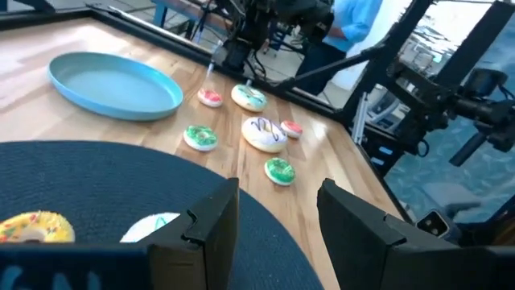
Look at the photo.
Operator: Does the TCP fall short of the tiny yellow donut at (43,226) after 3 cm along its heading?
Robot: Yep
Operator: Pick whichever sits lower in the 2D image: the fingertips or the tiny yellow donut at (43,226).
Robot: The tiny yellow donut at (43,226)
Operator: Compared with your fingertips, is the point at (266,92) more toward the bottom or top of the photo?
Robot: Top
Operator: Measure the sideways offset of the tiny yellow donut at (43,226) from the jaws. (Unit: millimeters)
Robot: 171 mm to the left
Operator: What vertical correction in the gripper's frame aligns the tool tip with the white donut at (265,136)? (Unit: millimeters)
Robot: 79 mm down
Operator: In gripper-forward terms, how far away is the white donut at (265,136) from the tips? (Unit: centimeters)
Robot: About 32.7 cm
